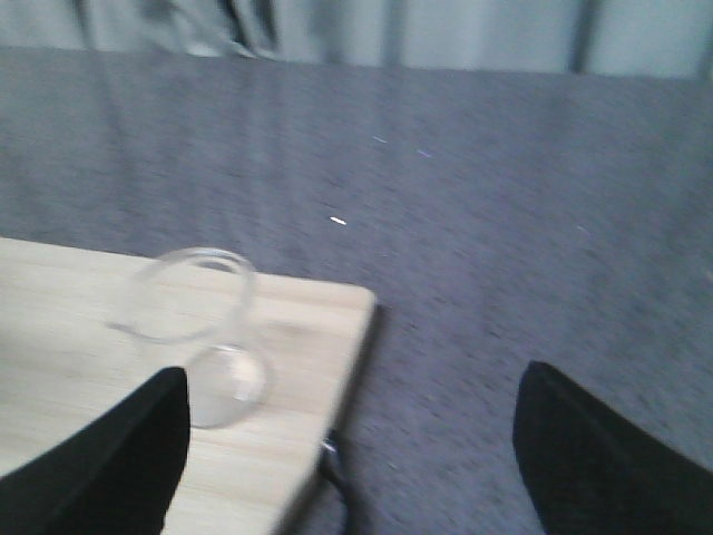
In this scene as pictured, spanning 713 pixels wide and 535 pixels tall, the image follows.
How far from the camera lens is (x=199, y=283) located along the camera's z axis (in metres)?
0.289

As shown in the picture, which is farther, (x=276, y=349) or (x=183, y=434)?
(x=276, y=349)

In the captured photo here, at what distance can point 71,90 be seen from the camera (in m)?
0.543

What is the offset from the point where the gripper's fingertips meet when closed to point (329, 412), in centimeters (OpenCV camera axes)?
(-1.4, 3.4, 11.0)

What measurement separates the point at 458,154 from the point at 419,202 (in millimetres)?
70

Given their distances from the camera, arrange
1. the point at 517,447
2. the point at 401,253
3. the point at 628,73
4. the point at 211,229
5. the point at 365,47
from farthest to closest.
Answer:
the point at 365,47
the point at 628,73
the point at 211,229
the point at 401,253
the point at 517,447

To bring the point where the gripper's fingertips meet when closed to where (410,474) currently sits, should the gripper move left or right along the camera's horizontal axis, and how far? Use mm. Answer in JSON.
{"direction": "right", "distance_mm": 20}

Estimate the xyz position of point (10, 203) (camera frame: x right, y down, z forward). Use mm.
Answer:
(-252, -37, 396)

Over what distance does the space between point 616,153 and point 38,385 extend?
0.390 meters

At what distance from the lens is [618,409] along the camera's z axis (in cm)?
24.2

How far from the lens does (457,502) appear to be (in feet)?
0.707

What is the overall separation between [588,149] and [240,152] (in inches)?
10.50

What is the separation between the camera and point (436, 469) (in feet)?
0.740

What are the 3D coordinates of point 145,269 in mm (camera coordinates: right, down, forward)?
(-119, 8, 303)

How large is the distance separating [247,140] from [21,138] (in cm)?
19.9

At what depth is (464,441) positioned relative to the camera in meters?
0.234

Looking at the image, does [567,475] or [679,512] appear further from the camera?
[567,475]

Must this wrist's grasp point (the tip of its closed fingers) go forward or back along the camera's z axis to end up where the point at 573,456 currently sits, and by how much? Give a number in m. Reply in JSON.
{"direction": "back", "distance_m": 0.028}

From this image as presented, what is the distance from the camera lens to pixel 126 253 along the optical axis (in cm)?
34.4

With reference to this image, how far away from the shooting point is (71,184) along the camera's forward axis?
1.349 feet

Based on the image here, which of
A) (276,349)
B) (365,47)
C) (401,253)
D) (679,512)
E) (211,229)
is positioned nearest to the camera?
(679,512)

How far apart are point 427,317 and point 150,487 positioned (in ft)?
0.687

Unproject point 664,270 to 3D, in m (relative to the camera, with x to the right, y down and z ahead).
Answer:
(0.170, 0.008, 0.307)

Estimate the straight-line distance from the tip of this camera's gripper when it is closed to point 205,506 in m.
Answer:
0.118

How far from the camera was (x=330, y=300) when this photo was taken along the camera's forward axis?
0.277 metres

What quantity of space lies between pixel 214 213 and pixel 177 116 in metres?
0.163

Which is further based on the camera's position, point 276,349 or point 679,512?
point 276,349
